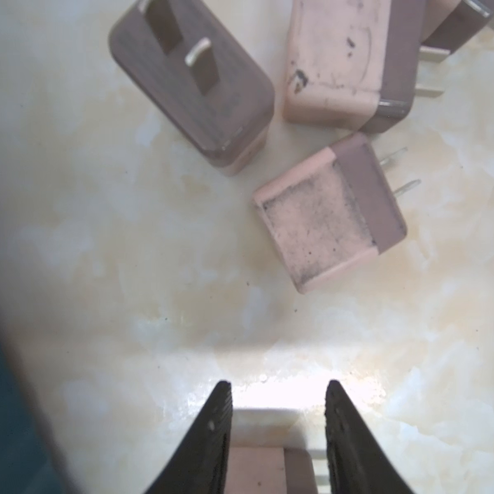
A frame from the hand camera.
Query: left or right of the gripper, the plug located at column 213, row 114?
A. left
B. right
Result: A
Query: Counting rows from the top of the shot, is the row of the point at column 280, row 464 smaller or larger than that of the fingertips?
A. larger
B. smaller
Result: A
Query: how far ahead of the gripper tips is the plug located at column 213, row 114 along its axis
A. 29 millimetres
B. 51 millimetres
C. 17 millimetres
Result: C
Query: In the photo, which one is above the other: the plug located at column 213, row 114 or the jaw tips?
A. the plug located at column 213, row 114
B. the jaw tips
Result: A
